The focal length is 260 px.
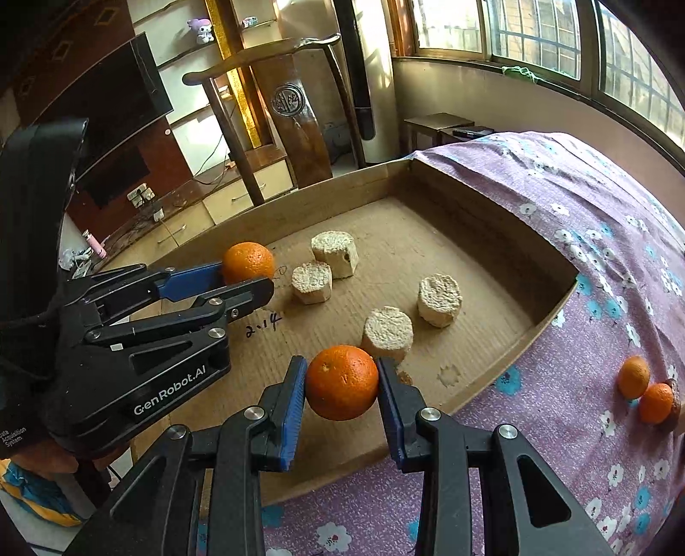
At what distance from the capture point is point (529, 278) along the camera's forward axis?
170mm

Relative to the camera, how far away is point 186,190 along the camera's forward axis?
1483 mm

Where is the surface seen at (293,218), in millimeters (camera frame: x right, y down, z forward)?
(-43, -73, 240)

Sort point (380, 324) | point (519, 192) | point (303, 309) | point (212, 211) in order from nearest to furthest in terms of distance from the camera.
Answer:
1. point (380, 324)
2. point (303, 309)
3. point (519, 192)
4. point (212, 211)

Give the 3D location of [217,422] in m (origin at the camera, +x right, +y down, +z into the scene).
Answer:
(-0.076, 0.080, 0.139)

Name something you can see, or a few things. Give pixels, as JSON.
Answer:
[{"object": "tabletop", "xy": [577, 205]}]

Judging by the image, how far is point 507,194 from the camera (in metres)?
0.23

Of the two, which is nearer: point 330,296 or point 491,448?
point 491,448

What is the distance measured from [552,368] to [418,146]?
62.12 inches

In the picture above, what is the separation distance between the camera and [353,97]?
55.25 inches

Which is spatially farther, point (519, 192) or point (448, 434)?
point (519, 192)

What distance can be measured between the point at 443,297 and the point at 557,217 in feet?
0.63

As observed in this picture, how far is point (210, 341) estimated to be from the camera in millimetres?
91

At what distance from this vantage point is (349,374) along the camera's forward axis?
0.10 meters

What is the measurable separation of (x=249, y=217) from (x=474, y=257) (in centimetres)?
19.7

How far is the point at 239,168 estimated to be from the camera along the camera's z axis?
1.972 ft

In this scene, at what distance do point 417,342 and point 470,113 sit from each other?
1.66 m

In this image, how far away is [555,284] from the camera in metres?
0.15
